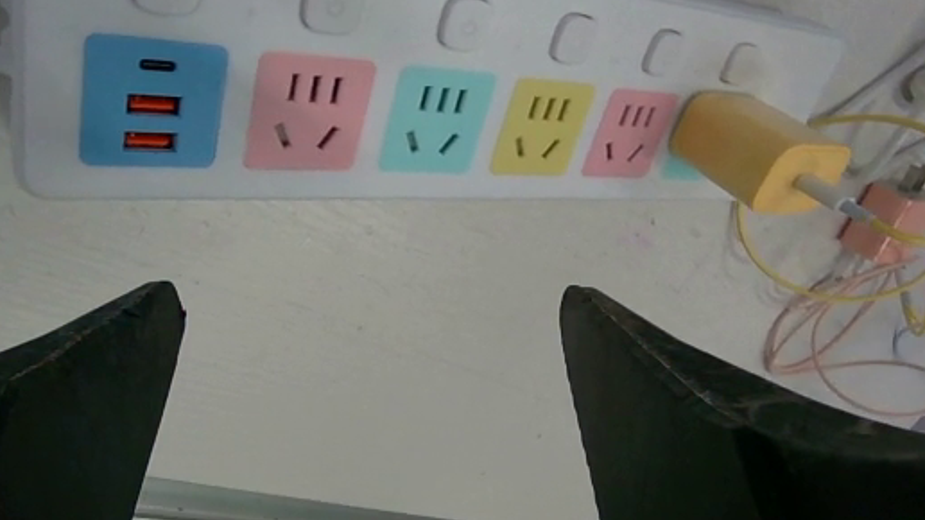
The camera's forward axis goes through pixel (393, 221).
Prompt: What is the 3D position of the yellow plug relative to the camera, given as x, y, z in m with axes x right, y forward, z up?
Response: (0.122, 0.239, 0.025)

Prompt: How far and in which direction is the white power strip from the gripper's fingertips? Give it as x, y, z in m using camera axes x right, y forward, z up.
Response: (-0.040, 0.023, 0.060)

